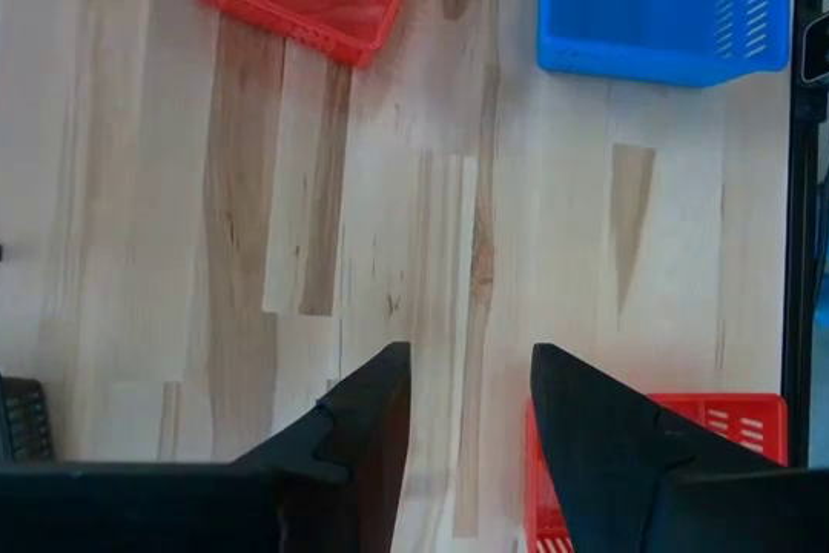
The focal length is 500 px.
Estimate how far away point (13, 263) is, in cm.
30.5
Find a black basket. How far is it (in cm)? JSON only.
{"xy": [17, 420], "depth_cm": 26.4}
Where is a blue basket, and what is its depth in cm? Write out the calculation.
Pixel: (607, 48)
Edge pixels: (538, 43), (788, 43)
Span in pixels = 788 − 538 = 250 px
True span ≈ 15.3 cm
Depth = focal length × true span ÷ span in pixels = 500 × 15.3 ÷ 250 = 30.6 cm
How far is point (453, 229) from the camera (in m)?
0.336
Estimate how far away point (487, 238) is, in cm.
33.8
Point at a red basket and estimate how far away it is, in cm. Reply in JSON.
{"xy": [743, 415], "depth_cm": 30.8}
